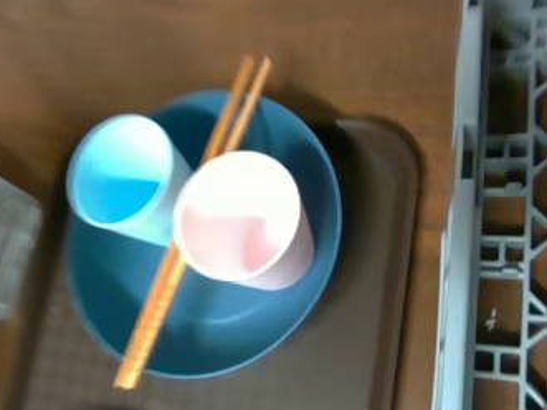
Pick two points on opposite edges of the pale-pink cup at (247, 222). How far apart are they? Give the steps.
Physical size ≈ 7.6 cm
Edges: (178, 244), (302, 206)
Size in the image = √((302 − 178)² + (244 − 206)²) = 130 px
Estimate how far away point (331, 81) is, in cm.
40.3
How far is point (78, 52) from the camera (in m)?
0.506
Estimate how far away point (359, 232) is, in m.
0.367
